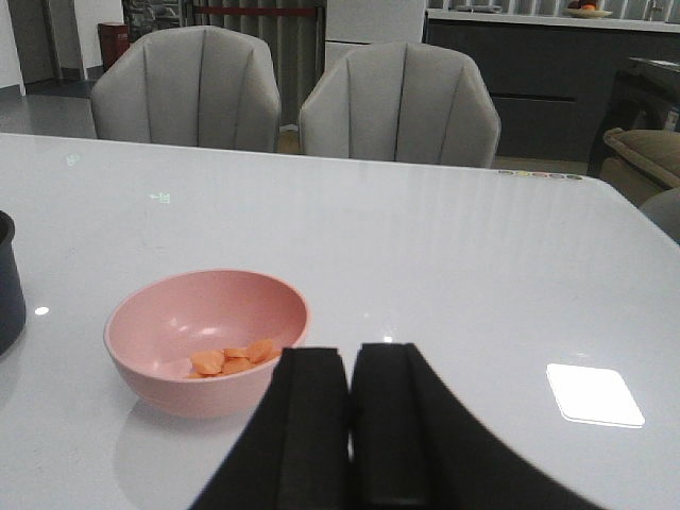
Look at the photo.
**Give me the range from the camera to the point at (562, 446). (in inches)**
The point at (562, 446) is at a depth of 13.8 inches.

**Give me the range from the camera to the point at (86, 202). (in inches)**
The point at (86, 202) is at a depth of 27.1 inches.

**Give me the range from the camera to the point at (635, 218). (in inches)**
The point at (635, 218) is at a depth of 29.0 inches.

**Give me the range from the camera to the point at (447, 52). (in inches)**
The point at (447, 52) is at a depth of 51.5 inches.

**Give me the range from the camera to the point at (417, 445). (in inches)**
The point at (417, 445) is at a depth of 3.5 inches.

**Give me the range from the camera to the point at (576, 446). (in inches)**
The point at (576, 446) is at a depth of 13.8 inches.

